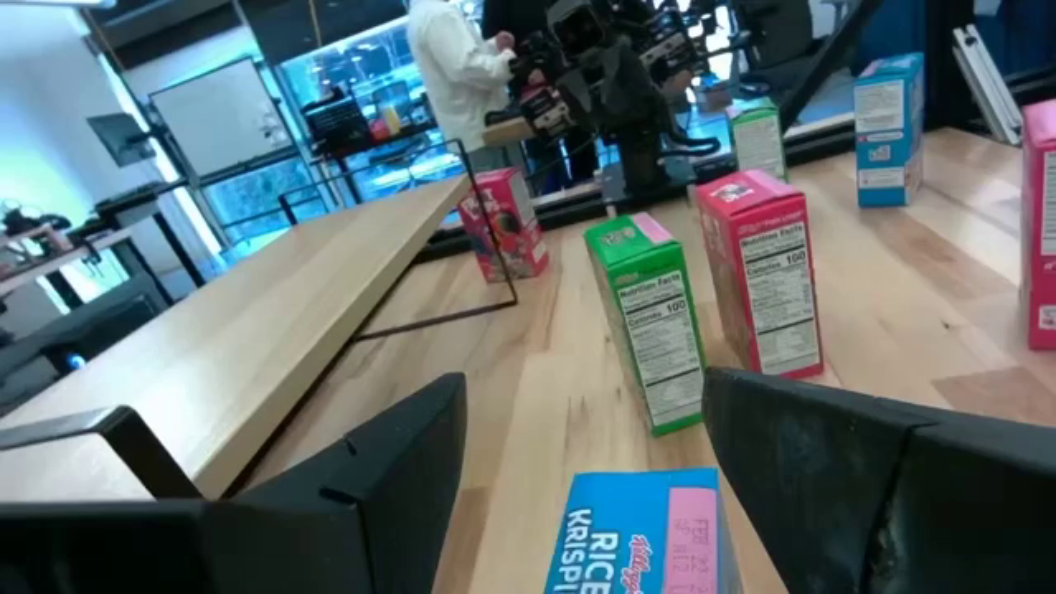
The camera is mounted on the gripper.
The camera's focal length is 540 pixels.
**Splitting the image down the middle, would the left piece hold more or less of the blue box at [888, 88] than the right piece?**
less

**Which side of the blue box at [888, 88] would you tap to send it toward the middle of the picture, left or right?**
right

